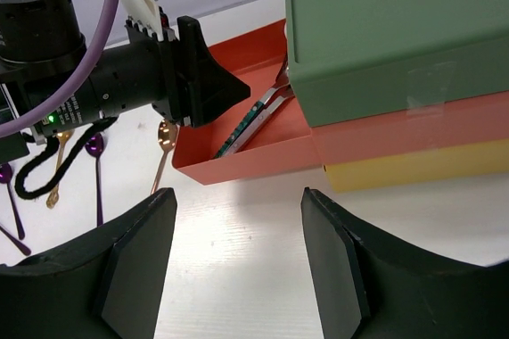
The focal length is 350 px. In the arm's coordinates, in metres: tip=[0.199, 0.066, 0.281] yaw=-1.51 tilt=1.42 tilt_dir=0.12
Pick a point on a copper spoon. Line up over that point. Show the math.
Copper spoon: pixel (165, 139)
Going straight down, the gripper lands at: (333, 296)
Error right in the image ≈ -0.231 m
Error up in the image ≈ 0.243 m
Image right, in the arm's axes = (cos(yaw), sin(yaw)) = (cos(-1.51), sin(-1.51)) = (0.061, -0.998)
Image up, in the arm's axes = (-sin(yaw), cos(yaw)) = (0.998, 0.061)
Move = error right × image right + error up × image up = -0.231 × (0.061, -0.998) + 0.243 × (0.998, 0.061) = (0.228, 0.245) m
New position = tip + move = (0.199, 0.066) + (0.228, 0.245) = (0.427, 0.311) m
Distance to move = √(0.228² + 0.245²) = 0.335 m
Lined up before the move (within 0.02 m)? 0.335 ≥ 0.02, so no
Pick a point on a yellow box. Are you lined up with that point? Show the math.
Yellow box: pixel (496, 156)
Going straight down, the gripper lands at: (333, 296)
Error right in the image ≈ 0.177 m
Error up in the image ≈ 0.110 m
Image right, in the arm's axes = (cos(yaw), sin(yaw)) = (cos(-1.51), sin(-1.51)) = (0.061, -0.998)
Image up, in the arm's axes = (-sin(yaw), cos(yaw)) = (0.998, 0.061)
Move = error right × image right + error up × image up = 0.177 × (0.061, -0.998) + 0.110 × (0.998, 0.061) = (0.121, -0.170) m
New position = tip + move = (0.199, 0.066) + (0.121, -0.170) = (0.320, -0.104) m
Distance to move = √(0.121² + (-0.170)²) = 0.209 m
Lined up (within 0.02 m)? 0.209 ≥ 0.02, so no
